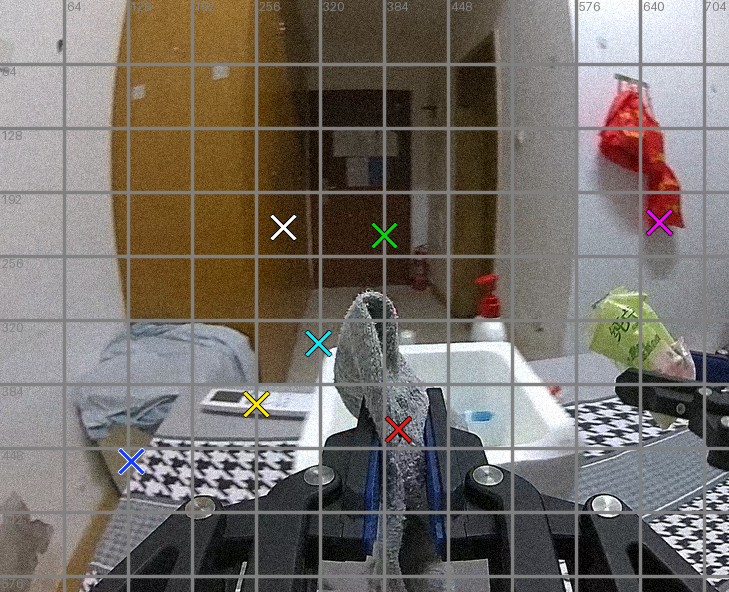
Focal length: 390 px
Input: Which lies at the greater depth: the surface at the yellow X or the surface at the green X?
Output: surface at the green X
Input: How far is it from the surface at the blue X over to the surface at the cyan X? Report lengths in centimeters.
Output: 175
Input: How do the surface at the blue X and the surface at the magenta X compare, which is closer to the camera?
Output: surface at the blue X
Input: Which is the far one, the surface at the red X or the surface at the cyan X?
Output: surface at the cyan X
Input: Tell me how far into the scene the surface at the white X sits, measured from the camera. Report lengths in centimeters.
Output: 231
